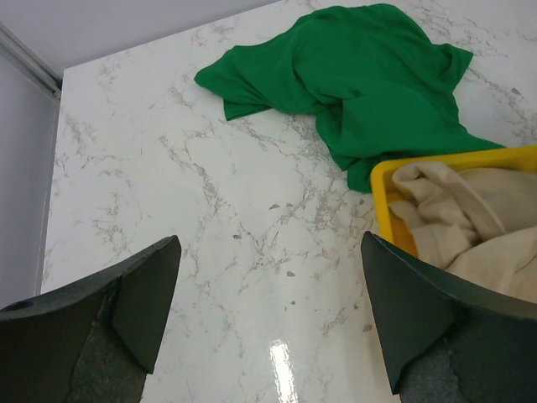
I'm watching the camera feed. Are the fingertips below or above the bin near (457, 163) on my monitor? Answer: Below.
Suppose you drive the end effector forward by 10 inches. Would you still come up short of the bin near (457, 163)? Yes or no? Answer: No.
